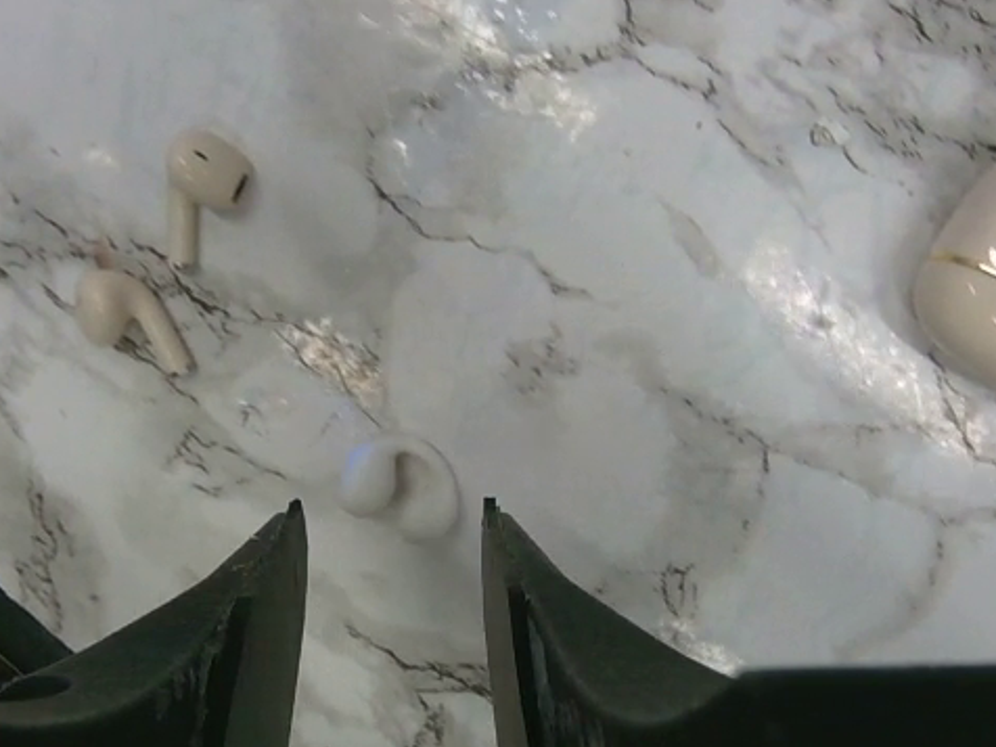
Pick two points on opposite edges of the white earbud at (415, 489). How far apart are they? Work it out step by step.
True size ≈ 2.8 cm
Opposite edges: (347, 460), (457, 507)
Apparent size = √((457 - 347)² + (507 - 460)²) = 120 px
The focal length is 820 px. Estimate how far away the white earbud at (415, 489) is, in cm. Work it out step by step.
Depth = focal length × true size / apparent size = 820 × 2.8 / 120 = 19.1 cm
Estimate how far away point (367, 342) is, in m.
0.191
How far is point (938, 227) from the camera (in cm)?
16.5
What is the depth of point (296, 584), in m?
0.136
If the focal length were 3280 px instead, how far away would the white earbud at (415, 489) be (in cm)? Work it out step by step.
Depth = focal length × true size / apparent size = 3280 × 2.8 / 120 = 76.5 cm
